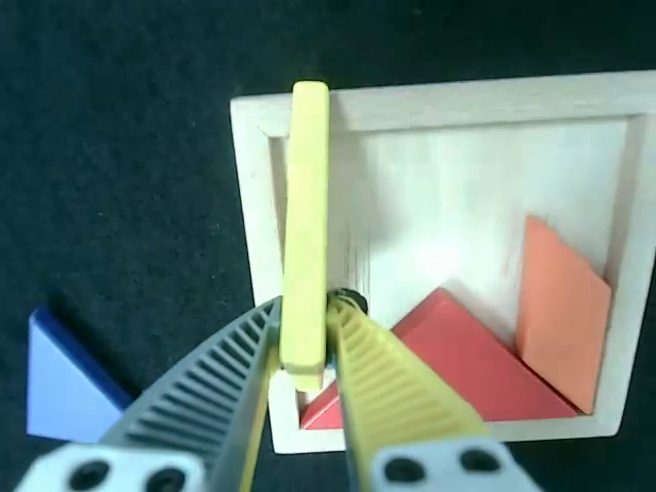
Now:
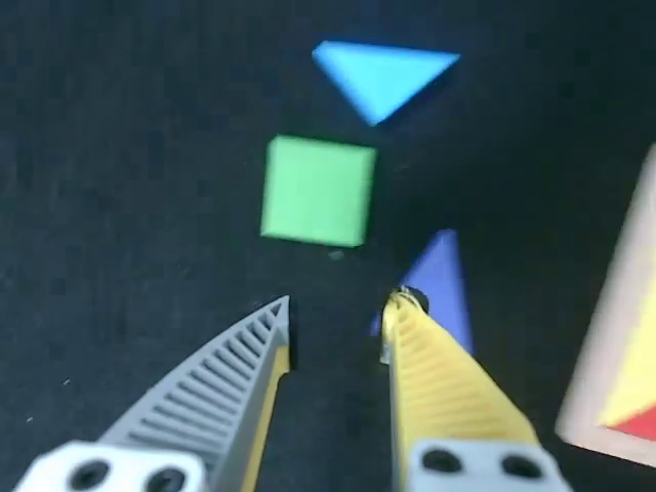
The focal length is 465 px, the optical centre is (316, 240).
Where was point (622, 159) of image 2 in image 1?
[179, 175]
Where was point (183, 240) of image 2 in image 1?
out of view
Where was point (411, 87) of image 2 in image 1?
out of view
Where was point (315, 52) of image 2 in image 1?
out of view
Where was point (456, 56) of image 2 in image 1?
out of view
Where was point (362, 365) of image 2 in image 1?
hidden
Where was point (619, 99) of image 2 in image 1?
[136, 109]
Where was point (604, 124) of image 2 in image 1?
[135, 145]
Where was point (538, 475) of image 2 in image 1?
on the gripper
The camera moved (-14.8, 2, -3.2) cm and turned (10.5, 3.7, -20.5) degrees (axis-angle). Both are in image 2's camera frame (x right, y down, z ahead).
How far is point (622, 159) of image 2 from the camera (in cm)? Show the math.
Same point in image 1: (179, 175)
Lens distortion: small
Without the rotation = (179, 175) rotated by (-10.5, -3.7, 20.5) degrees = (166, 209)
Shift in x = 166 - 622 = -456 px
Pixels from centre = 166 - 316 = -150 px
Depth = (focal length * move right - pixels from centre * move ahead) / shift = (465 * (-14.8) - (-150) * (-3.2)) / (-456) = (-6882 - 480) / (-456) = -7362 / (-456) = 16.1 cm
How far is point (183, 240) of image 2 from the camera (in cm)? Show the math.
Same point in image 1: out of view, so can't triangulate
Estimated depth ~ 17.2 cm
